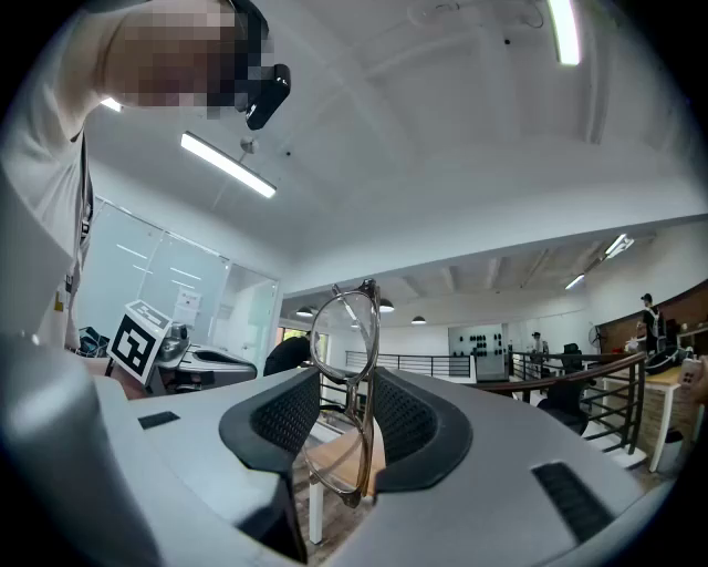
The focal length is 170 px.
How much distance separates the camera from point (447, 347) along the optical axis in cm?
626.6

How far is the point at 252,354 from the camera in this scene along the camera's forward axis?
260.6cm

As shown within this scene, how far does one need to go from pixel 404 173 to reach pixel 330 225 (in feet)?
5.06

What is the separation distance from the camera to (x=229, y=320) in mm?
2307

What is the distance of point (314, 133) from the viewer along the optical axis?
5.760ft

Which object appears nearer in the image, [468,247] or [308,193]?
[468,247]

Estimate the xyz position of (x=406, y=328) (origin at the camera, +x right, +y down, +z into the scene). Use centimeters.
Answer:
(249.5, 208.8, 744.8)

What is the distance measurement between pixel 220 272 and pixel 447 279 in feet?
20.65

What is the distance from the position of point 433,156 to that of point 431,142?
0.22 metres

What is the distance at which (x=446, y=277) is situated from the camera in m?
5.31

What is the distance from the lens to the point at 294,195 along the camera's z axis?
8.874 feet

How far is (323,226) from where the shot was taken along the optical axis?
3.09 meters

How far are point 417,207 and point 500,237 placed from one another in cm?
106.4

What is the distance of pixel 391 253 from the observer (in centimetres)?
199.9

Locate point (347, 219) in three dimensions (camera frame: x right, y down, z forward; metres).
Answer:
(-0.085, -1.077, 2.723)

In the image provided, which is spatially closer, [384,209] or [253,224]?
[384,209]

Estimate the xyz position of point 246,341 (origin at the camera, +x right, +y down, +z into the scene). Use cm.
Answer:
(-186.3, 101.4, 254.9)

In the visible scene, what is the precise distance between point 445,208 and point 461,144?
1.13 meters

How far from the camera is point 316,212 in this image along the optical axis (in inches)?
120.79

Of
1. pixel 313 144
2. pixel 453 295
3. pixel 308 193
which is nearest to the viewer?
pixel 313 144

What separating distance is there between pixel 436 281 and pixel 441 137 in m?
4.86

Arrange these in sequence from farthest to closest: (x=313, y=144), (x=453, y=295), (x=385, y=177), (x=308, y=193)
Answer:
1. (x=453, y=295)
2. (x=308, y=193)
3. (x=385, y=177)
4. (x=313, y=144)

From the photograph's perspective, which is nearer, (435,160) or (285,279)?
(435,160)
